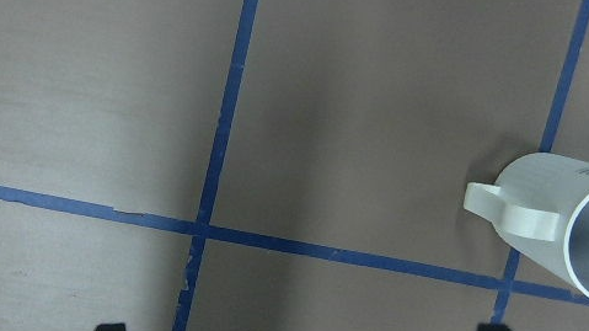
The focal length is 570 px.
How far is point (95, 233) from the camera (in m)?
0.40
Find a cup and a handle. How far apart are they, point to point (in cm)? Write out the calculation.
Cup: at (571, 213), depth ≈ 33.6 cm
Handle: at (521, 222), depth ≈ 34.5 cm
Offset in the image plane ≈ 2.6 cm
Depth offset = 34.5 - 33.6 = 0.9 cm
Straight-line distance = sqrt(offset in the image plane^2 + depth offset^2) = sqrt(2.6^2 + 0.9^2) = 2.8 cm
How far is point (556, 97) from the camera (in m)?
0.42
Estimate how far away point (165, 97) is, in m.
0.39
